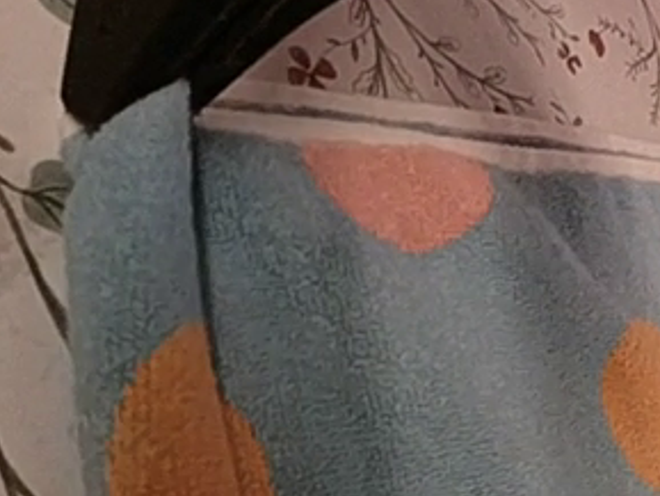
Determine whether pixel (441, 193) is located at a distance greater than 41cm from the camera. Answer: No
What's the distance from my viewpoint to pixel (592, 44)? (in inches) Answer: Approx. 10.4in
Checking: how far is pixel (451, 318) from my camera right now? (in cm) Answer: Approx. 16.0cm
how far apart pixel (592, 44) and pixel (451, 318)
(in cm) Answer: Approx. 15.3cm
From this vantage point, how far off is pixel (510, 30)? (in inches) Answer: Approx. 9.2in
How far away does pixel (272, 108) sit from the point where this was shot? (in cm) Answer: Approx. 15.9cm
